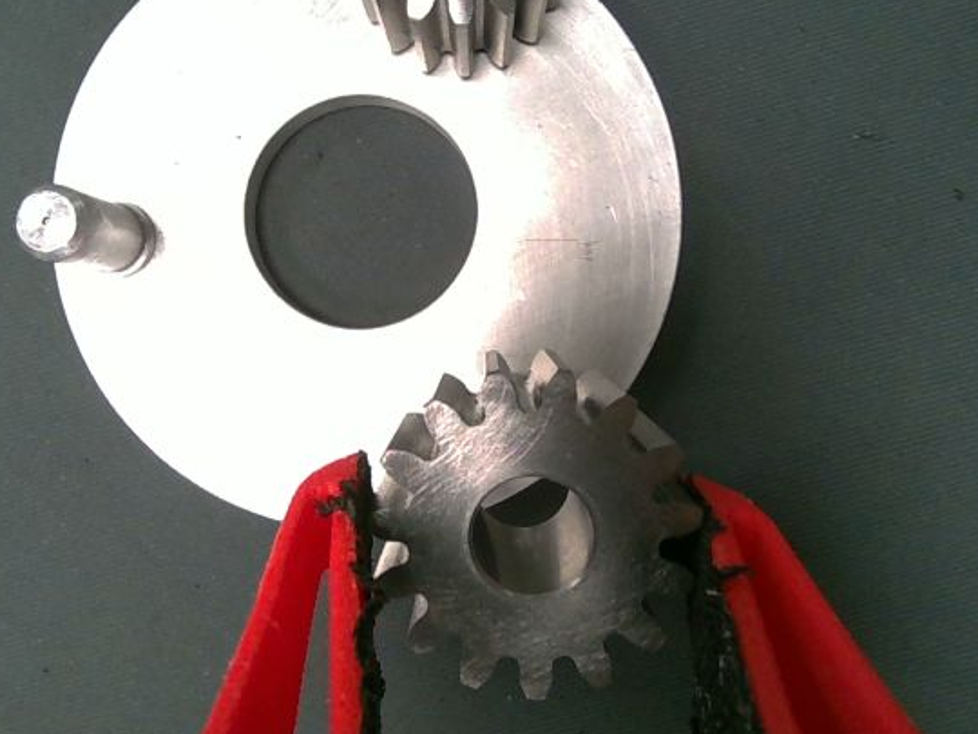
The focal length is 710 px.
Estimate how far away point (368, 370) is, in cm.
14.8
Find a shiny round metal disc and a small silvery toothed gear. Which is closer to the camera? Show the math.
Shiny round metal disc: at (252, 38), depth ≈ 14.9 cm
Small silvery toothed gear: at (489, 481), depth ≈ 8.3 cm
Compare the depths: 8.3 < 14.9
Closer to the camera: small silvery toothed gear
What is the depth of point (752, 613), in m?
0.072
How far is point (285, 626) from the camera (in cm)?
7.2
